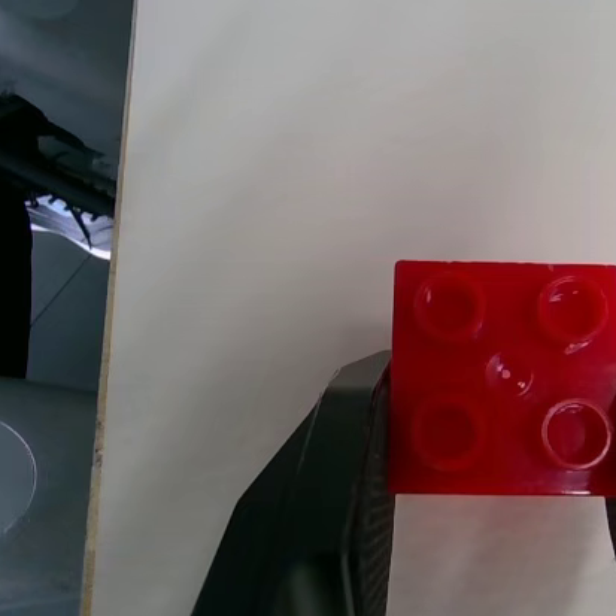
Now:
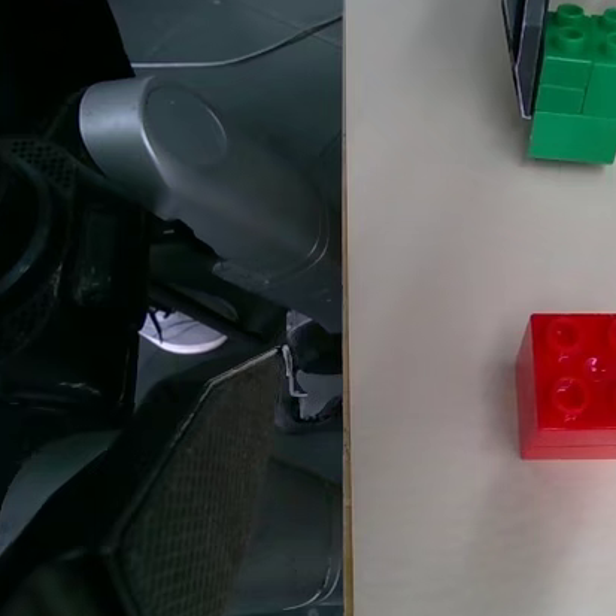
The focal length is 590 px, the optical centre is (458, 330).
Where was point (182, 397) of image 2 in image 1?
on the gripper
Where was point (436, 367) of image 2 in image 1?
[277, 336]
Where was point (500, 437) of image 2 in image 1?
hidden
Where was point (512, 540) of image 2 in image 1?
out of view
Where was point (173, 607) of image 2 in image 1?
on the gripper
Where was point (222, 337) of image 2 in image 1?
hidden
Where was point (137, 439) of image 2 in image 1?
on the gripper
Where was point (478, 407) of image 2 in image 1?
hidden
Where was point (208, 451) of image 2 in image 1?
on the gripper
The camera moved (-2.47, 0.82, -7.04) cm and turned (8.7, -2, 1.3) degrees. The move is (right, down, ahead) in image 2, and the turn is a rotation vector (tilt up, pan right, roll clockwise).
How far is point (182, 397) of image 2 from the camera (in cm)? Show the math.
In image 1: it moves with the camera, so can't triangulate
Estimated depth: about 7.2 cm
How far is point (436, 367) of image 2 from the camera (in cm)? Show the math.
In image 1: (277, 336)
Lens distortion: small
With the camera's turn undone = (277, 336) rotated by (-8.7, 2, -1.3) degrees = (298, 430)
Shift in x = 298 - 436 = -138 px
Pixels from centre = 298 - 458 = -160 px
Depth = (focal length * move right - pixels from centre * move ahead) / shift = (590 * (-2.47) - (-160) * (-7.04)) / (-138) = (-1457.3 - 1126.4) / (-138) = -2583.7 / (-138) = 18.7 cm
